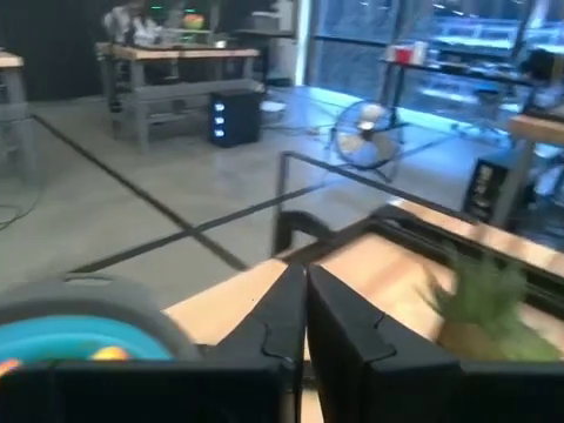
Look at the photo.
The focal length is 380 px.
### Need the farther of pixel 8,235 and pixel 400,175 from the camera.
pixel 400,175

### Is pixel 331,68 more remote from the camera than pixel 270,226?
Yes

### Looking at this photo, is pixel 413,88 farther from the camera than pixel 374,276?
Yes

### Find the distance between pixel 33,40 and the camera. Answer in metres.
3.47

